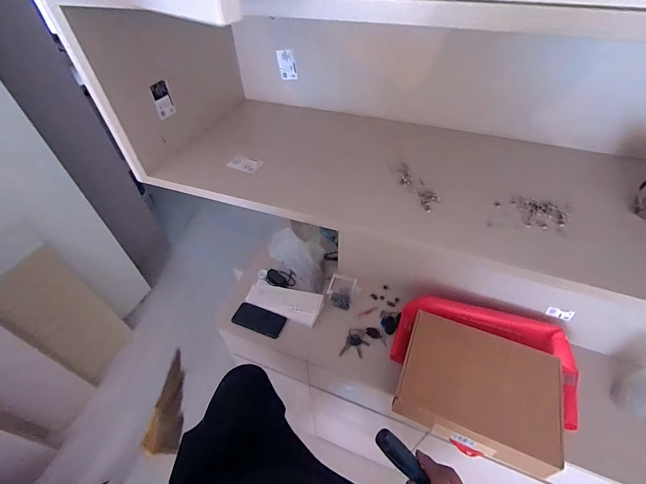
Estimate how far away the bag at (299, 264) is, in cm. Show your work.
Edges: (275, 232), (321, 292)
True span parallel to the image plane ≈ 25.3 cm
Apparent span = √((321 - 275)² + (292 - 232)²) = 76 px
Focal length ≈ 320 px
Distance = focal length × true span / apparent span = 320 × 25.3 / 76 = 106.5 cm
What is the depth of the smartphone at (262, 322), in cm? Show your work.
Edges: (235, 312), (282, 330)
True span parallel to the image plane ≈ 15.6 cm
Apparent span = √((282 - 235)² + (330 - 312)²) = 50 px
Distance = focal length × true span / apparent span = 320 × 15.6 / 50 = 99.8 cm
